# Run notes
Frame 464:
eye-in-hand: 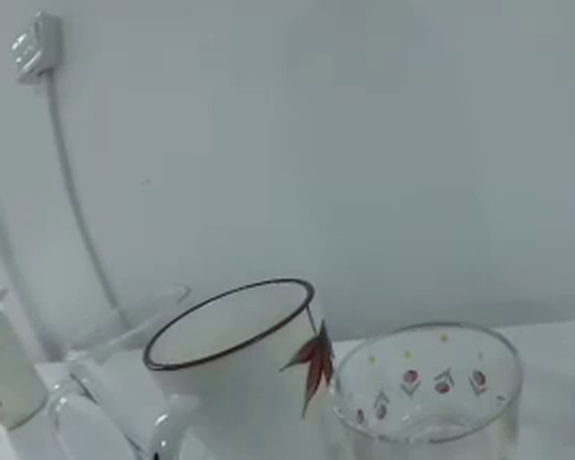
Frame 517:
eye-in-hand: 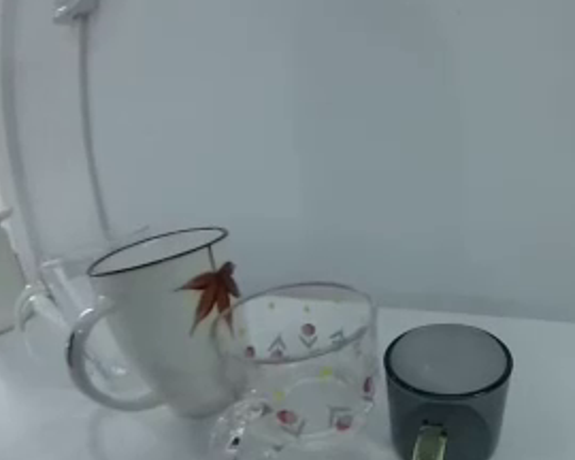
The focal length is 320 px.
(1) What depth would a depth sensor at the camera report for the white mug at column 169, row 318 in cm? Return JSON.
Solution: {"estimate_cm": 15.8}
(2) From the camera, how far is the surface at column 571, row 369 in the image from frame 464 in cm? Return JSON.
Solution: {"estimate_cm": 13.2}
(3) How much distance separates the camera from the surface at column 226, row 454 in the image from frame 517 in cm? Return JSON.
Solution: {"estimate_cm": 14.7}
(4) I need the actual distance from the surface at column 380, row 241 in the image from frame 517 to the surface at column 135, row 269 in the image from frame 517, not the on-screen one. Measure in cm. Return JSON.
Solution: {"estimate_cm": 31.2}
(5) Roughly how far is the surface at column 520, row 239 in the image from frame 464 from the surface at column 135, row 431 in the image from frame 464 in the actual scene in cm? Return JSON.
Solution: {"estimate_cm": 40.6}
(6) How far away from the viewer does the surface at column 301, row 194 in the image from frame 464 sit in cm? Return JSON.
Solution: {"estimate_cm": 40.3}
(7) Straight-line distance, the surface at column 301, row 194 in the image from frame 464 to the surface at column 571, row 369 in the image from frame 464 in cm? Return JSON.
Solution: {"estimate_cm": 33.6}
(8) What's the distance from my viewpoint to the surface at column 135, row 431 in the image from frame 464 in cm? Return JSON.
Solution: {"estimate_cm": 16.7}
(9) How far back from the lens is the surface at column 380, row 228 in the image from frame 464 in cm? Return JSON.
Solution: {"estimate_cm": 37.5}
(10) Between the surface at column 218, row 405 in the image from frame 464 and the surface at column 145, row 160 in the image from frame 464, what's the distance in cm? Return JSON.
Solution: {"estimate_cm": 43.4}
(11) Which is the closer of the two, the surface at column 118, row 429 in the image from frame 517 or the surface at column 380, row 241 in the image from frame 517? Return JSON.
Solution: {"estimate": "surface at column 118, row 429 in the image from frame 517"}
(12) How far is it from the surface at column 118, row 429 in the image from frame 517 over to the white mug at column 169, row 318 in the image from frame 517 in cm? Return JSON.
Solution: {"estimate_cm": 10.0}
